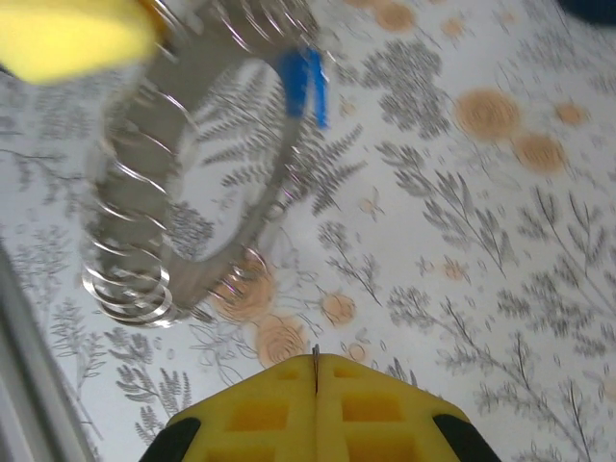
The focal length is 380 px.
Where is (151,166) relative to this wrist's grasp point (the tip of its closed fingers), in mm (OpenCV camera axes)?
(-46, -54, 11)

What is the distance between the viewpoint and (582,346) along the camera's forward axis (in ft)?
0.647

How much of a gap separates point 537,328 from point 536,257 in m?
0.041

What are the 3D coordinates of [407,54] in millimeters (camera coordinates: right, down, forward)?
(70, -128, 272)

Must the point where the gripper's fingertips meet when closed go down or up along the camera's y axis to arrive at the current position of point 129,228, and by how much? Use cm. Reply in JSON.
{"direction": "up", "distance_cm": 3.6}

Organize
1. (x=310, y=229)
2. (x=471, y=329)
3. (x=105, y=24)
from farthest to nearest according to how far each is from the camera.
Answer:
1. (x=310, y=229)
2. (x=471, y=329)
3. (x=105, y=24)

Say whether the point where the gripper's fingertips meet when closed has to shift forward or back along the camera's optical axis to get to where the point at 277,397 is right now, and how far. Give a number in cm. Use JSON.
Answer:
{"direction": "back", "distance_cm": 2.3}

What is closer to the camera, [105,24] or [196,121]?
[105,24]

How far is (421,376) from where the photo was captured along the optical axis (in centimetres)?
19.9

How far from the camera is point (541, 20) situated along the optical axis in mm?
272

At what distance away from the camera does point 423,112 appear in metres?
0.254

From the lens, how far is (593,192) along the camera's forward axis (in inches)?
8.87

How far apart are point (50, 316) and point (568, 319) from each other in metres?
0.300

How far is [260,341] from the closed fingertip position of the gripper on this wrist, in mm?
125

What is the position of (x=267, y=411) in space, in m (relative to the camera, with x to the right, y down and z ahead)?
(-0.008, 0.034, 0.071)

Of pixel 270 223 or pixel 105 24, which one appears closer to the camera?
pixel 105 24

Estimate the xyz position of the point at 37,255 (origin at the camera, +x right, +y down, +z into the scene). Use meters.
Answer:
(-0.177, 0.016, 0.241)

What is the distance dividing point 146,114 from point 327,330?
0.152 metres

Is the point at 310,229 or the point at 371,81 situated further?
the point at 371,81

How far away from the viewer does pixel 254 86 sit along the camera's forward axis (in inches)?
10.74

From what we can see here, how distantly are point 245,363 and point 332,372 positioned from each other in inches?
5.56

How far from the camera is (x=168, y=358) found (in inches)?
8.35

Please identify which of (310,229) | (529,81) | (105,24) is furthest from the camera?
(529,81)

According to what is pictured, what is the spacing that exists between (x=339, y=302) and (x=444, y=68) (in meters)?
0.181

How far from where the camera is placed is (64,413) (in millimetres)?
211

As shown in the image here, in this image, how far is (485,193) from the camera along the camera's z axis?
9.07 inches

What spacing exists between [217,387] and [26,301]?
5.34 inches
